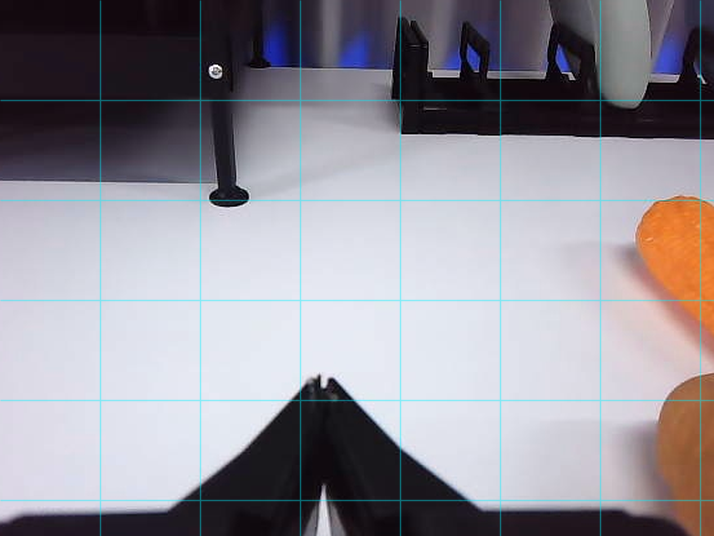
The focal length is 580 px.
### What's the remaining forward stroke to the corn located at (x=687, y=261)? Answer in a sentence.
Along where the gripper points, the separation between its tips and the corn located at (x=687, y=261) is 0.179 m.

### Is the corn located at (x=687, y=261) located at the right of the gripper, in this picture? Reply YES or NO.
YES

